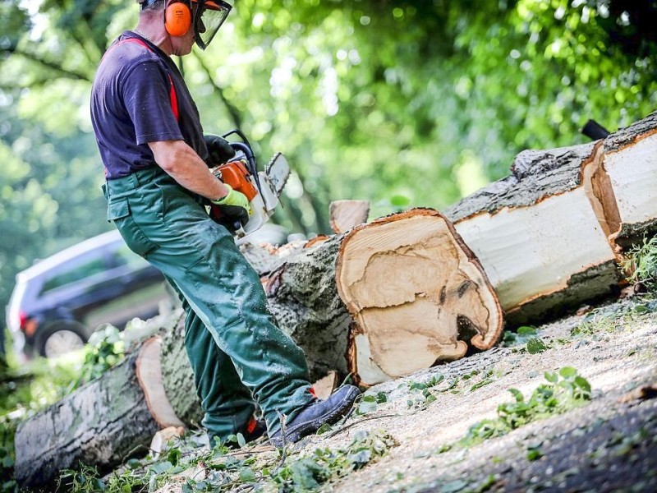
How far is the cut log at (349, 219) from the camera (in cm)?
940.6
